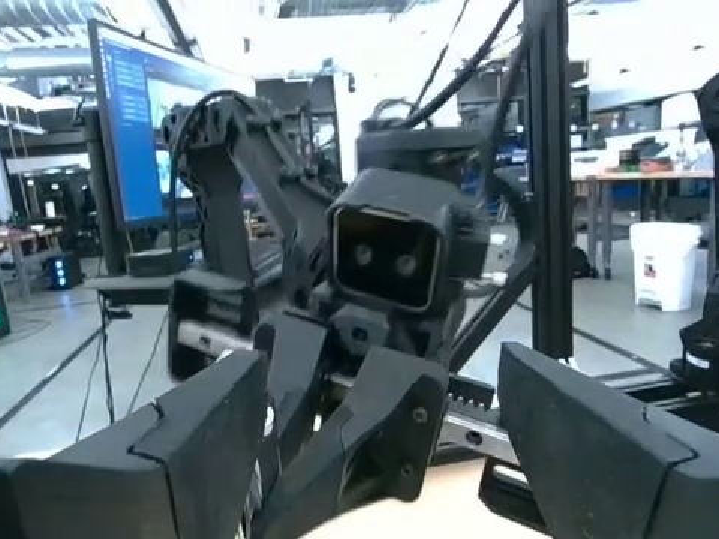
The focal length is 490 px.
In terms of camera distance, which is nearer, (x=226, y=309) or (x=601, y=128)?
(x=226, y=309)

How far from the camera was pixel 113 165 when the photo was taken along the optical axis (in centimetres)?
95.8

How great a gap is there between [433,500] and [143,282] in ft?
2.70

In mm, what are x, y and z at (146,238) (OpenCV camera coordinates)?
(-499, -72, 1105)

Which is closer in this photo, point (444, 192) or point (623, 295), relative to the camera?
point (444, 192)

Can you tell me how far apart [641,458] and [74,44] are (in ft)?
20.25

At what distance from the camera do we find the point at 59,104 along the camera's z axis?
5094 mm

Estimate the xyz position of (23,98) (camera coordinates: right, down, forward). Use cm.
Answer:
(-356.2, -181.8, 492.3)

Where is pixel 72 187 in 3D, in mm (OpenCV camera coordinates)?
(-3234, -921, 5278)

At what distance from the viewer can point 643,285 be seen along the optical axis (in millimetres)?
3619

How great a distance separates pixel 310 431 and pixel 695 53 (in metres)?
5.71

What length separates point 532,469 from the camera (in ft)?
0.30

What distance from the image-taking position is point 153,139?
1.06 metres

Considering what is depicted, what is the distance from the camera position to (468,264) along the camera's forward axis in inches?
7.43

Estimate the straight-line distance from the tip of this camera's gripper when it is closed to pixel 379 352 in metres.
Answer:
0.07

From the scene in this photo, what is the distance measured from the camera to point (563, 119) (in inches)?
20.81

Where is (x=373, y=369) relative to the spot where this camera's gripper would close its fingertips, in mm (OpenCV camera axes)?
(1, 15, 61)

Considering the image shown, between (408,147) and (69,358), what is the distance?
154.13 inches

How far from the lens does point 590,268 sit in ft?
14.91

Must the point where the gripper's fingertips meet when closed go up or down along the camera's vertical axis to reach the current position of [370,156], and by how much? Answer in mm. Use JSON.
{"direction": "up", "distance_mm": 78}

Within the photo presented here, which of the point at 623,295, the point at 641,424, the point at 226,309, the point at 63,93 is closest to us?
the point at 641,424

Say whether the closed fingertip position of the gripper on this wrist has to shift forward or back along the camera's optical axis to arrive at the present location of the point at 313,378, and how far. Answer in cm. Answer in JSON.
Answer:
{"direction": "forward", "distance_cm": 6.1}

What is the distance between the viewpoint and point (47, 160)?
511.1 cm

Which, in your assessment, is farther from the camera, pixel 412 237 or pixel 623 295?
pixel 623 295

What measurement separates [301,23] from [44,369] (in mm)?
4042

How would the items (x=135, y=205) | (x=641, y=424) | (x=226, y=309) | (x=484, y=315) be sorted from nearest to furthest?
(x=641, y=424), (x=226, y=309), (x=484, y=315), (x=135, y=205)

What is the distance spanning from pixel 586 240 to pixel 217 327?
16.434ft
